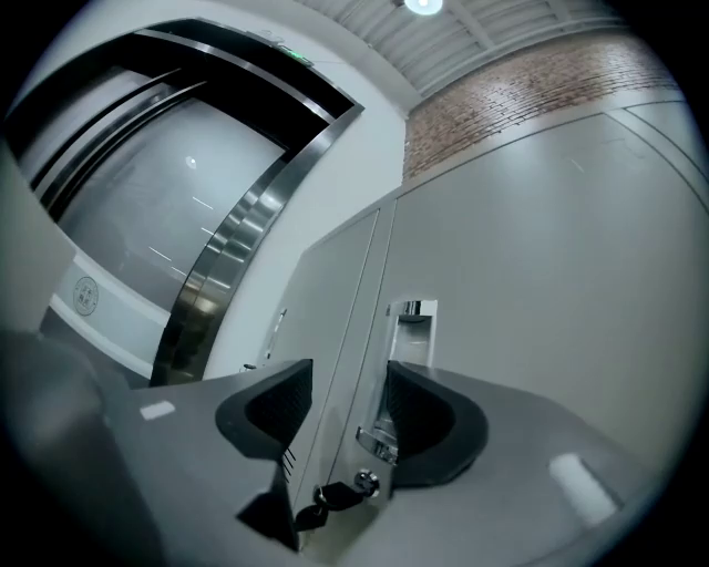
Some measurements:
Is it the case that point (458, 343) is closer to the camera than the shiny handle at pixel (413, 326)? (Y/N)
=> Y
For point (230, 247) and point (329, 406), how much farther from the camera is the first? Tell me briefly.
=> Roughly 230 mm farther from the camera.
Could you tell me how far apart the shiny handle at pixel (413, 326) and point (403, 389) really are? Tell me briefly.
=> ~54 mm
